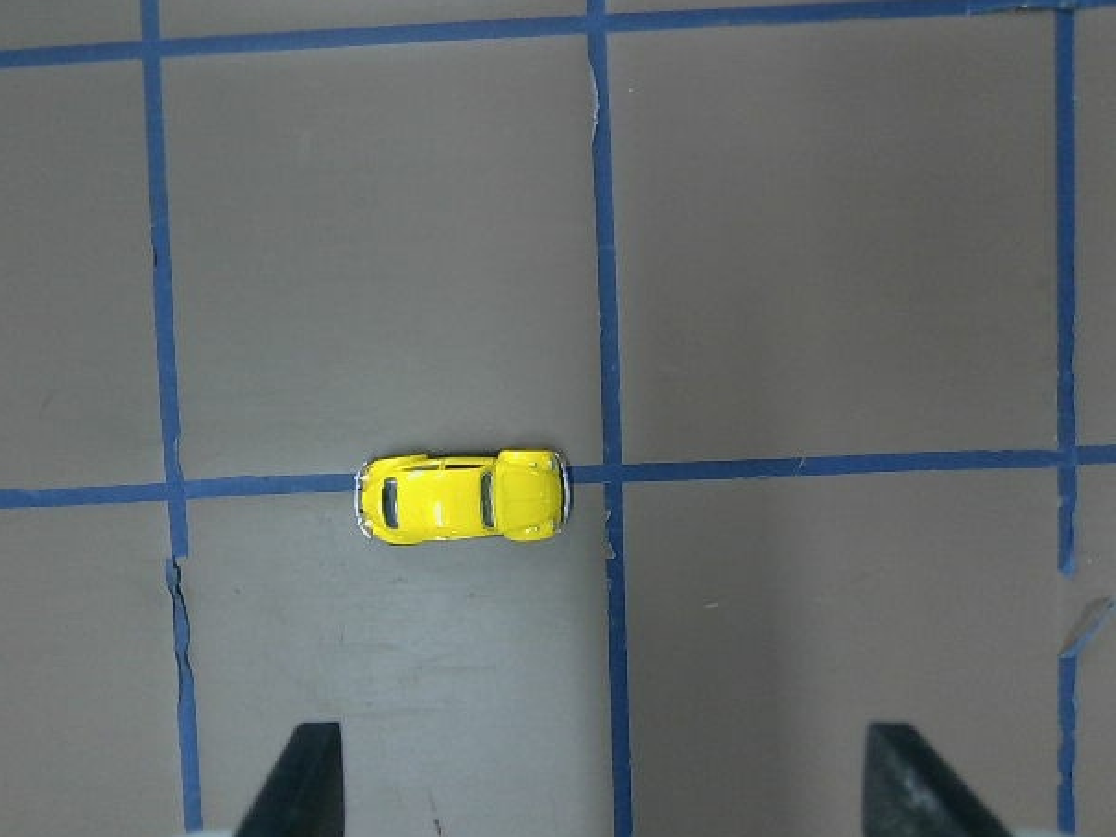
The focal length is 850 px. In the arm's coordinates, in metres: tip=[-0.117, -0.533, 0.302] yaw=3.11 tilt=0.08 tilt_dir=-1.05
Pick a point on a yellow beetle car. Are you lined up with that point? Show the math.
Yellow beetle car: at (412, 498)
Where the gripper would land: (577, 518)
Error right in the image ≈ -0.085 m
Error up in the image ≈ 0.014 m
Image right, in the arm's axes = (cos(yaw), sin(yaw)) = (cos(3.11), sin(3.11)) = (-1.000, 0.032)
Image up, in the arm's axes = (-sin(yaw), cos(yaw)) = (-0.032, -1.000)
Move = error right · image right + error up · image up = -0.085 · (-1.000, 0.032) + 0.014 · (-0.032, -1.000) = (0.085, -0.017) m
New position = tip + move = (-0.117, -0.533) + (0.085, -0.017) = (-0.032, -0.550) m
Length of the move = √(0.085² + (-0.017)²) = 0.087 m
Lined up (within 0.02 m)? 0.087 ≥ 0.02, so no
